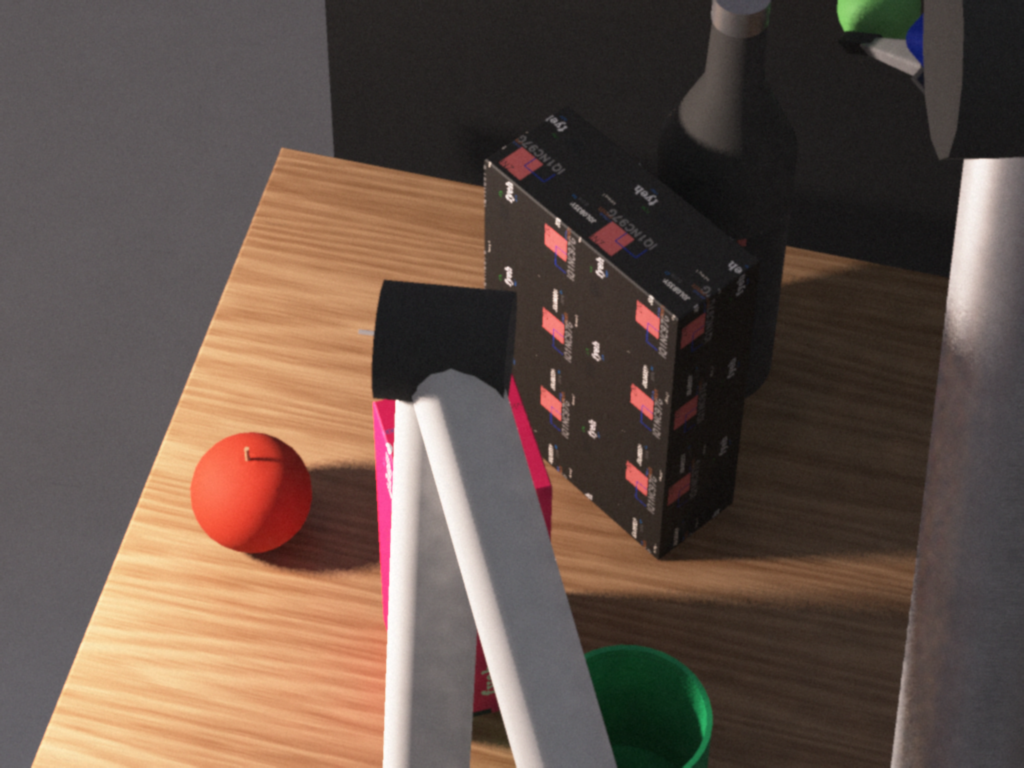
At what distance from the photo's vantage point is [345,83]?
2.02m

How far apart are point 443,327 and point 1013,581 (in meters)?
0.26

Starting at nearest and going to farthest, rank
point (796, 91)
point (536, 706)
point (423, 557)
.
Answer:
point (536, 706) → point (423, 557) → point (796, 91)

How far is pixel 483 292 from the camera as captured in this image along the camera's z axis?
1287 millimetres

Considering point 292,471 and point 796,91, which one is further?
point 796,91

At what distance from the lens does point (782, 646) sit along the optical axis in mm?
1654

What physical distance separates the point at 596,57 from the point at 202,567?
463 mm

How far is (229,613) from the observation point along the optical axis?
1665 mm

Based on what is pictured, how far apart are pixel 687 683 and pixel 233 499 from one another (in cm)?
28.2

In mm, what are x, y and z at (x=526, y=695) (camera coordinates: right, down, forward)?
(6, 128, 1234)

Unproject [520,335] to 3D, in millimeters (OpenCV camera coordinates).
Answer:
(5, -27, 1665)

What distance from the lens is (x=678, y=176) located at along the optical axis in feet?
5.30

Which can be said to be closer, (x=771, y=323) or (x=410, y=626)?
(x=410, y=626)

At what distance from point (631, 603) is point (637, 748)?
9.6 cm

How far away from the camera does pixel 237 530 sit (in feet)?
5.41

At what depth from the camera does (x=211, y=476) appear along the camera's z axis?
165.2 centimetres

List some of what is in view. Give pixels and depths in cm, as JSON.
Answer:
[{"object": "box", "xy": [622, 327], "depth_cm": 156.7}]

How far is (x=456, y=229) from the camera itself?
1837mm
